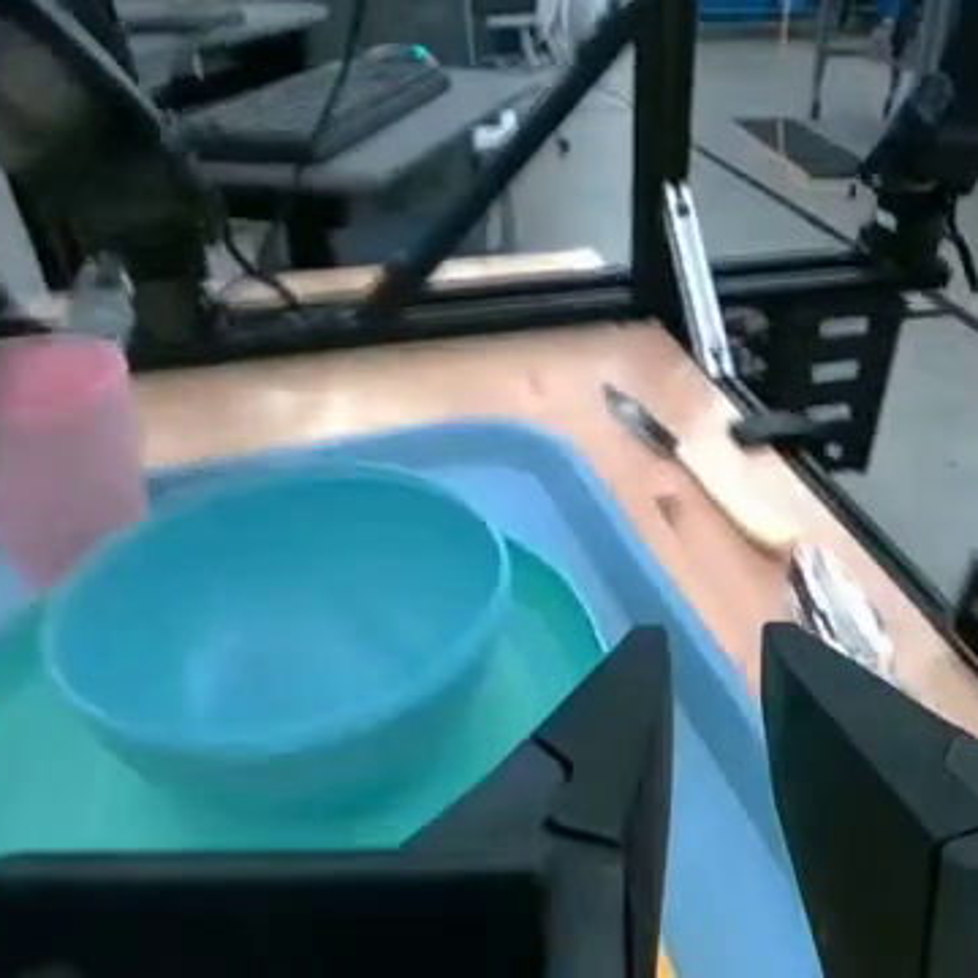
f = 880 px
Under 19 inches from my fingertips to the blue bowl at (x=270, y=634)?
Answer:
Yes
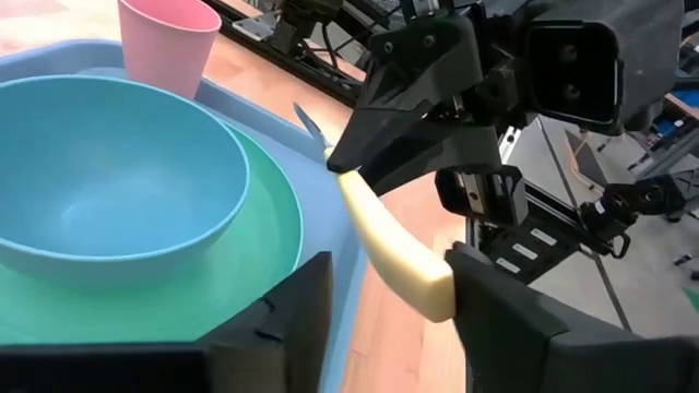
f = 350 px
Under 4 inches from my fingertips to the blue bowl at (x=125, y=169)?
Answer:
No
